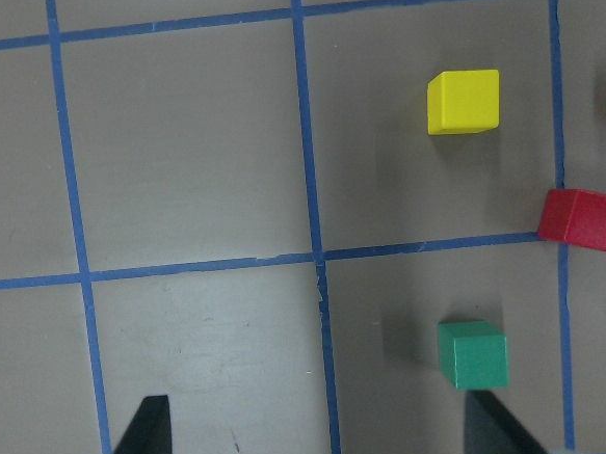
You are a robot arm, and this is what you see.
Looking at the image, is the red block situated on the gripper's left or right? right
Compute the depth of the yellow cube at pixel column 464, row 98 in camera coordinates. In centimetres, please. 41.8
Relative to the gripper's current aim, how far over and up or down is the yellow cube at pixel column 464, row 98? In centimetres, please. right: 14.8 and up: 14.2
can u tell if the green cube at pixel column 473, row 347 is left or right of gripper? right
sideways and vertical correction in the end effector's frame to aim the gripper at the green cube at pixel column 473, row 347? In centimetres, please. right: 16.5 and down: 8.0
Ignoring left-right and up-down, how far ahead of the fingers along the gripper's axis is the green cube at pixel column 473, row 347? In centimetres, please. 27.2
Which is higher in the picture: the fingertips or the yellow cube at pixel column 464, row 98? the yellow cube at pixel column 464, row 98
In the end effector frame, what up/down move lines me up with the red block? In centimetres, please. up: 4.3
